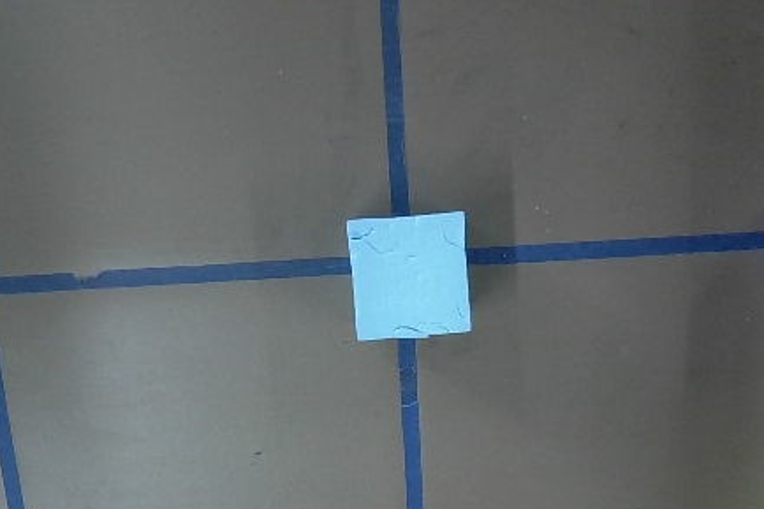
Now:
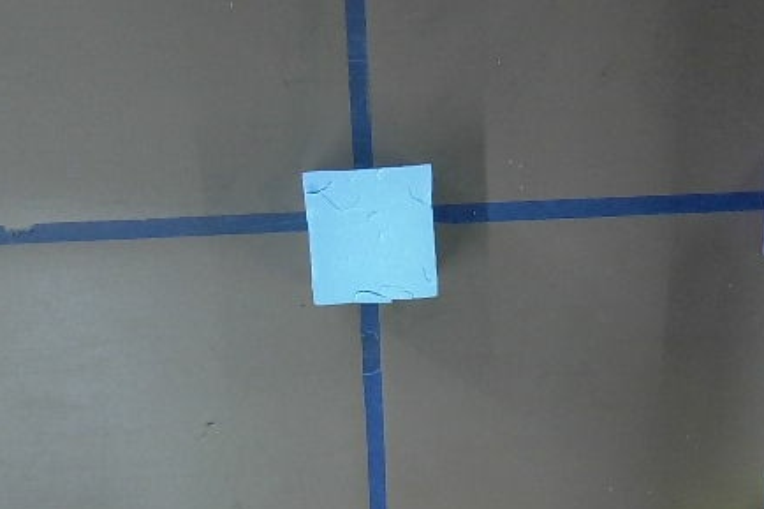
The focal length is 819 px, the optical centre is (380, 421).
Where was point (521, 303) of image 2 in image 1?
[550, 338]
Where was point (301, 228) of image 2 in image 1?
[345, 271]
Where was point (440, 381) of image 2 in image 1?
[474, 412]
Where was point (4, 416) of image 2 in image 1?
[69, 448]
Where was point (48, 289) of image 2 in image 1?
[112, 330]
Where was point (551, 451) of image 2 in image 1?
[581, 478]
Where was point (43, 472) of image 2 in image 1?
[103, 500]
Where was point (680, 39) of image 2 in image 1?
[693, 93]
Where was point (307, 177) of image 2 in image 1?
[350, 224]
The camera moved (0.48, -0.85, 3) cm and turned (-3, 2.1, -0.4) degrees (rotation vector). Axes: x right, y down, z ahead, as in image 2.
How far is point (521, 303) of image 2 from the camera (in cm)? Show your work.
In image 1: (550, 338)
Lens distortion: small
With the camera's turn undone = (550, 338) rotated by (3, -2.1, 0.4) degrees = (521, 296)
Shift in y = 296 - 303 = -7 px, too small to triangulate
Depth ≈ 44.7 cm
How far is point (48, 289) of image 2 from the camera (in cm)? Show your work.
In image 1: (112, 330)
Lens distortion: small
With the camera's turn undone = (112, 330) rotated by (3, -2.1, 0.4) degrees = (77, 283)
Shift in x = 77 - 48 = 29 px
Pixels from centre = 77 - 380 = -303 px
Depth = (focal length * move right - pixels from centre * move ahead) / shift = (819 * 0.48 - (-303) * 3) / 29 = (393.12 - (-909)) / 29 = 1302.12 / 29 = 44.9 cm
